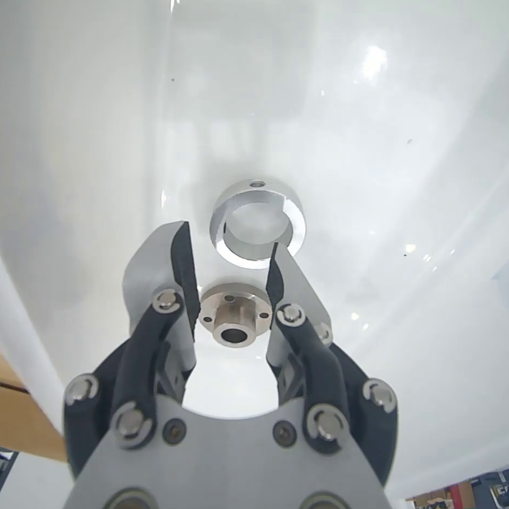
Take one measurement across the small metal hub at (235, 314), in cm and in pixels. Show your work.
Actual span ≈ 4.8 cm
Opposite edges: (235, 281), (235, 348)
Apparent span = 348 - 281 = 67 px
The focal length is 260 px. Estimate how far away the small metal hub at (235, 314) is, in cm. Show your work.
Depth = focal length * actual span / apparent span = 260 * 4.8 / 67 = 18.6 cm
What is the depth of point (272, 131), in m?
0.120
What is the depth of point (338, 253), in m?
0.159
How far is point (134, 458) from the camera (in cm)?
5.2
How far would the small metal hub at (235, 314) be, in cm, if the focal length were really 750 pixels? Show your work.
Depth = focal length * actual span / apparent span = 750 * 4.8 / 67 = 53.7 cm
